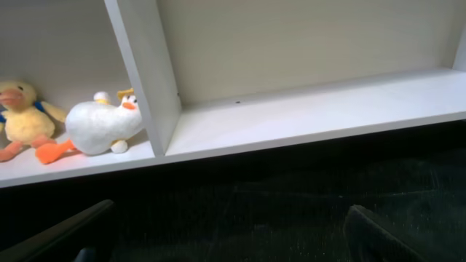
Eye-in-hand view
1. With the gripper at the image centre, which of its sides is more likely to bump the white plush duck seen at [103, 124], right or left?
(A) right (B) left
B
2. Which side of the image centre is crowded by the white plush duck seen at [103, 124], left or right?
(A) right (B) left
B
